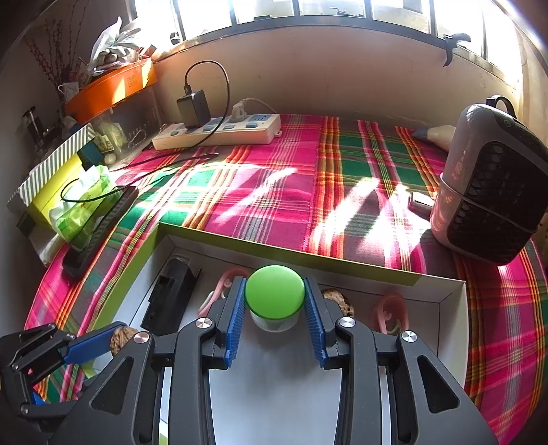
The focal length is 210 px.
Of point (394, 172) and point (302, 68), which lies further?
point (302, 68)

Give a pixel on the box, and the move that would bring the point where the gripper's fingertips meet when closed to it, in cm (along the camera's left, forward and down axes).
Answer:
(445, 291), offset (-11.7, -2.6, 0.6)

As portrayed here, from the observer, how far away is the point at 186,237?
0.16 metres

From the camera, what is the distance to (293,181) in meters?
0.23

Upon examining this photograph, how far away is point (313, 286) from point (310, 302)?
0.044 ft

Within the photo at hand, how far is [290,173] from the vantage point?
0.24 meters

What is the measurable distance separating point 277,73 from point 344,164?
0.27 metres

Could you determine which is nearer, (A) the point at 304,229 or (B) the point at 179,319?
(B) the point at 179,319

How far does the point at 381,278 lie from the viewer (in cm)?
11.6

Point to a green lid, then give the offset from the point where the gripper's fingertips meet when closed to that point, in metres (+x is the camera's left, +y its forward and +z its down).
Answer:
(274, 291), offset (0.000, -0.019, -0.003)

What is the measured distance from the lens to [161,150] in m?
0.36

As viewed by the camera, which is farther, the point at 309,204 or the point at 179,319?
the point at 309,204

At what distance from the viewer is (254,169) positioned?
24.8cm

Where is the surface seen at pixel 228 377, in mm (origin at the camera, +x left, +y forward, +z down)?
(28, 110, 95)

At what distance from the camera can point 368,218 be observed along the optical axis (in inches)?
7.13

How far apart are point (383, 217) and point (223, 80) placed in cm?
43.8

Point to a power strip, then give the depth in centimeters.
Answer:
(219, 134), 30.5 centimeters

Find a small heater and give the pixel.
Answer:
(489,185)

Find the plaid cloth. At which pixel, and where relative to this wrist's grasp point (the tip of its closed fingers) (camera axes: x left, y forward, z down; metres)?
(274, 191), offset (-0.001, 0.090, -0.077)

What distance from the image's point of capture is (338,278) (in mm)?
130

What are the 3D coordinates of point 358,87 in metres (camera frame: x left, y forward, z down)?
(-0.168, 0.319, -0.278)

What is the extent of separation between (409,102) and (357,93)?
0.364 ft
